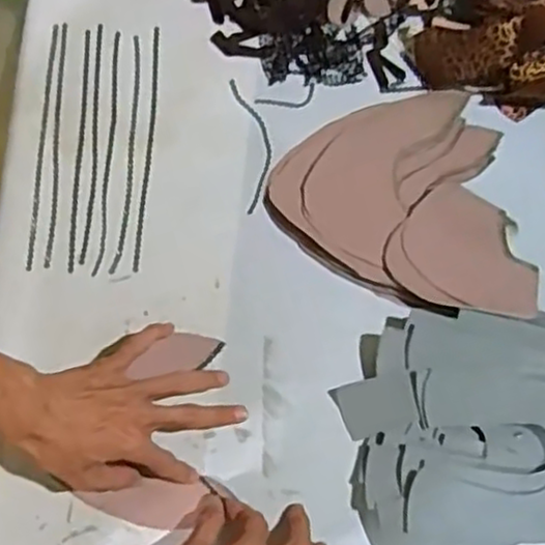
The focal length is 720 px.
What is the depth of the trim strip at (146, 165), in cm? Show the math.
Endpoints: (157, 29), (137, 273)
Physical span ≈ 22.9 cm
Span in pixels = √((157 − 137)² + (273 − 29)²) = 245 px
Distance = focal length × physical span / span in pixels = 720 × 22.9 / 245 = 67.3 cm
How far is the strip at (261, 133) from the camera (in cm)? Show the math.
Endpoints: (233, 79), (252, 215)
Physical span ≈ 12.9 cm
Span in pixels = √((252 − 233)² + (215 − 79)²) = 137 px
Distance = focal length × physical span / span in pixels = 720 × 12.9 / 137 = 67.8 cm
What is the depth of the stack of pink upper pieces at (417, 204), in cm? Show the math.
Endpoints: (271, 216), (507, 216)
Physical span ≈ 21.4 cm
Span in pixels = 507 − 271 = 236 px
Distance = focal length × physical span / span in pixels = 720 × 21.4 / 236 = 65.3 cm
